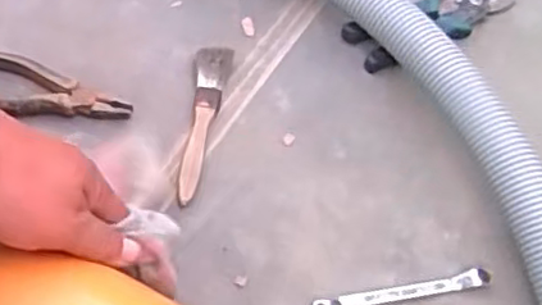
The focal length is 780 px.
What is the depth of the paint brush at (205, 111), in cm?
65.6
